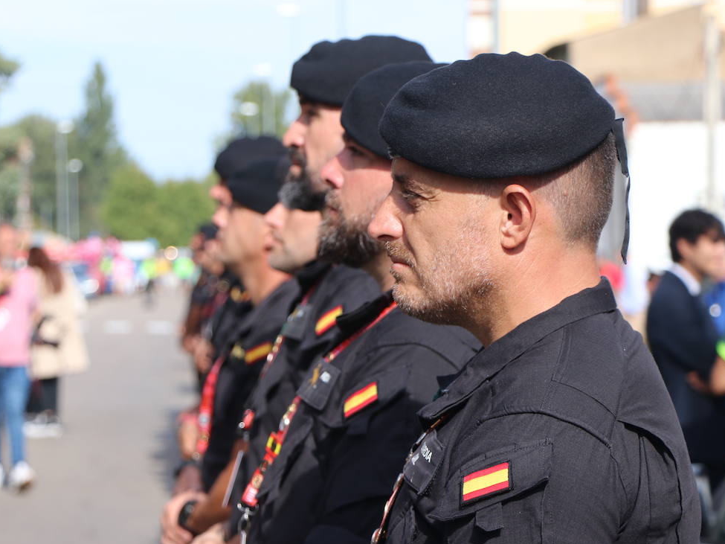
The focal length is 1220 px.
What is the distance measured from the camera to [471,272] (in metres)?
1.77

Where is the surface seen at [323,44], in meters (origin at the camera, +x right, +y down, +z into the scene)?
(-0.10, -0.62, 3.31)

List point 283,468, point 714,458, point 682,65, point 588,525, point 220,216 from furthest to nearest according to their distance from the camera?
point 682,65 → point 714,458 → point 220,216 → point 283,468 → point 588,525

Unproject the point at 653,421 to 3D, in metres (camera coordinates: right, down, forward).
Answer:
(0.39, 0.20, 1.64)

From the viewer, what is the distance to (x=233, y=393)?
4.07m

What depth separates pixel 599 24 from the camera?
51.0 m

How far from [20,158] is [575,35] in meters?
29.0

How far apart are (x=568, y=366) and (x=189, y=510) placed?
8.07 ft

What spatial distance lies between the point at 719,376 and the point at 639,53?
3198 centimetres

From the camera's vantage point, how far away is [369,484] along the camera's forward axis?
2.21 metres

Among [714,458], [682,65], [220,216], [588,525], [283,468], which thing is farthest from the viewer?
[682,65]

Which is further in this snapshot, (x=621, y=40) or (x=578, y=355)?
(x=621, y=40)

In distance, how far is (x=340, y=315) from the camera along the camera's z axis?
2651mm

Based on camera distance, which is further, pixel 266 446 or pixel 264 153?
pixel 264 153

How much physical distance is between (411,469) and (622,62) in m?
36.4

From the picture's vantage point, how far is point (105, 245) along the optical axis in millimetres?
70485

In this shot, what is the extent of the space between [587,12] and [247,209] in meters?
47.8

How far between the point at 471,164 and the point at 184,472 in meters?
3.03

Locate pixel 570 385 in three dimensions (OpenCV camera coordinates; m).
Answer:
(0.27, 0.15, 1.61)

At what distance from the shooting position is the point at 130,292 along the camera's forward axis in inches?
2308

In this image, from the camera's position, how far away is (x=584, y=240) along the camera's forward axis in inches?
70.0

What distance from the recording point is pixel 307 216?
3.56 metres

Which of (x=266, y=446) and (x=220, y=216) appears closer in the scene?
(x=266, y=446)
